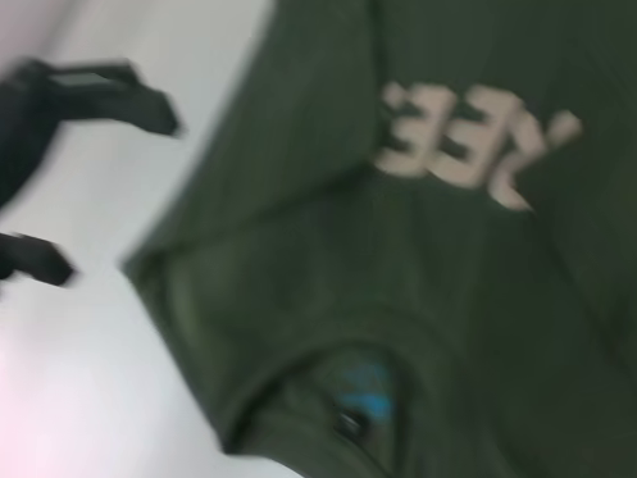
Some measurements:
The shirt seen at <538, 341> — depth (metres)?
0.328
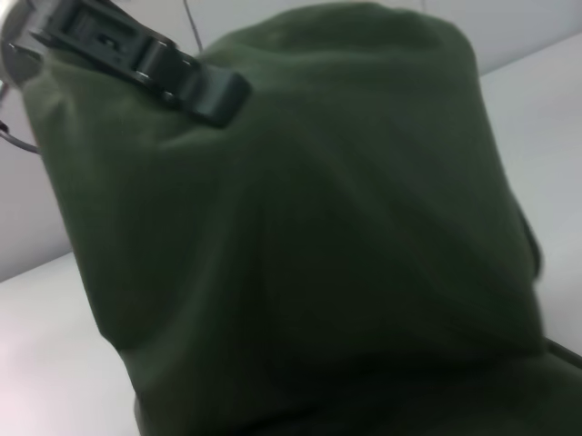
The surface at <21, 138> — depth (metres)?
0.708
